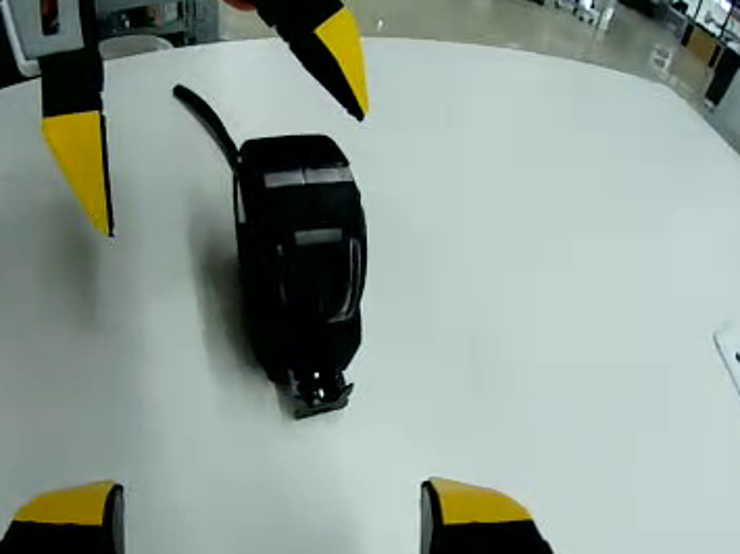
Prompt: So how far away from us is point column 636, row 230 in this picture?
Response: Around 33.3 cm

Prompt: So how far away from us is point column 568, row 213 in this picture?
Response: Around 31.9 cm

Prompt: So how far away from us is point column 42, row 298 in this picture?
Response: Around 18.5 cm

Prompt: So how far away from us is point column 80, row 355 in this picture?
Response: Around 17.3 cm

